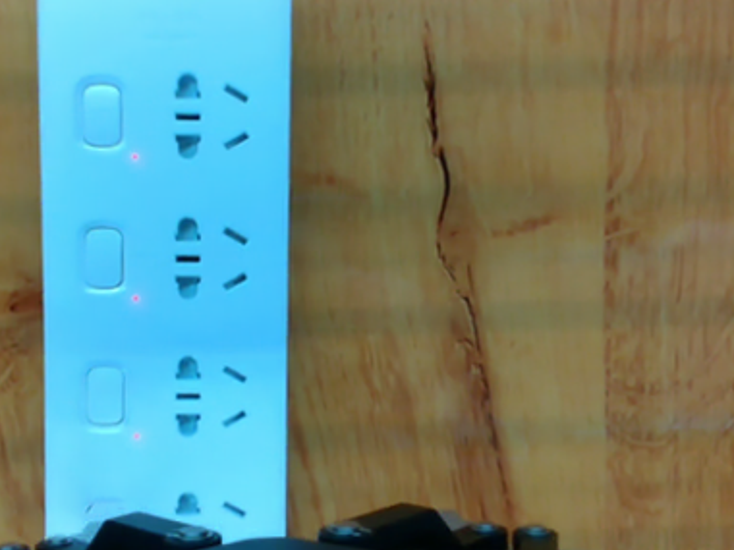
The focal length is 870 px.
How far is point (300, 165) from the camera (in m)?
0.288
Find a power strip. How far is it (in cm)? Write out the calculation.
Pixel: (163, 14)
Edge pixels: (43, 240), (286, 240)
Size in the image = 286 − 43 = 243 px
Actual size ≈ 7.3 cm
Depth = focal length × actual size ÷ size in the image = 870 × 7.3 ÷ 243 = 26.1 cm
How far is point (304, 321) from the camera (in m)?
0.293
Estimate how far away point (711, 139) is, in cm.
29.1
